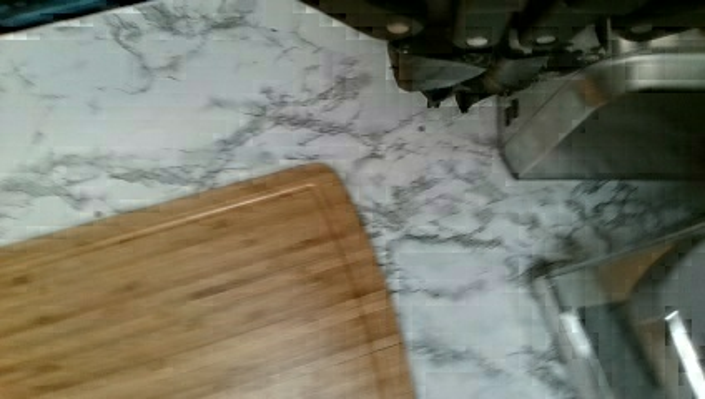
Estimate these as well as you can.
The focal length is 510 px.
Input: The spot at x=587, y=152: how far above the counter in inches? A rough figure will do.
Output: Its height is 1 in.
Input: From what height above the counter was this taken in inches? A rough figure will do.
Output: It's 17 in up.
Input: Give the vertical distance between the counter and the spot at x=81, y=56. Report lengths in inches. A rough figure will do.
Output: Its height is 0 in.
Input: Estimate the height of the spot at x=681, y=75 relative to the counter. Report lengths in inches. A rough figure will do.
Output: Its height is 7 in.
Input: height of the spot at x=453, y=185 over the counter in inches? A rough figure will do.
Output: It's 0 in up.
